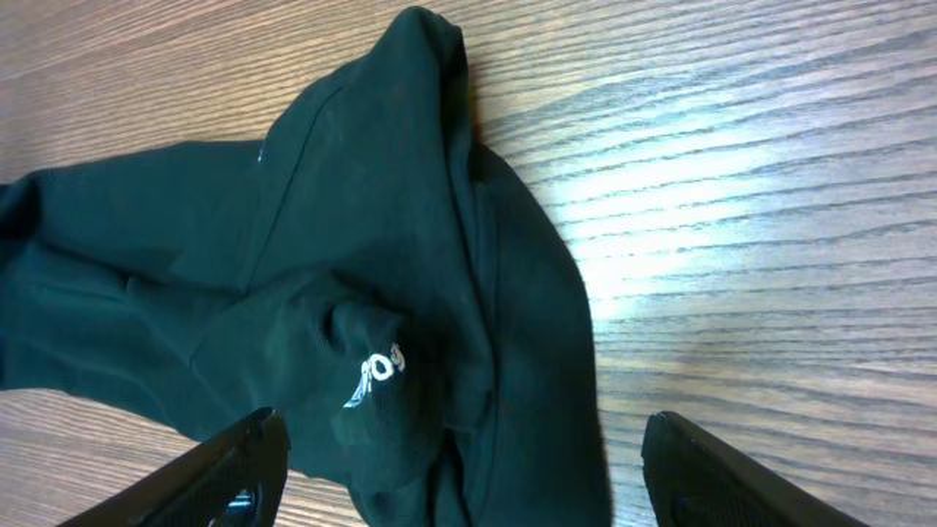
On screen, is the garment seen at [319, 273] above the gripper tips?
yes

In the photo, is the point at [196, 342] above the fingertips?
yes

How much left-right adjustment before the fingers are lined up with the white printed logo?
left 31 millimeters

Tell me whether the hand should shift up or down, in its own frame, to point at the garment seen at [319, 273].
down

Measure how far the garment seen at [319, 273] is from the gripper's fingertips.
151 millimeters

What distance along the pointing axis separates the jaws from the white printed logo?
67 millimeters

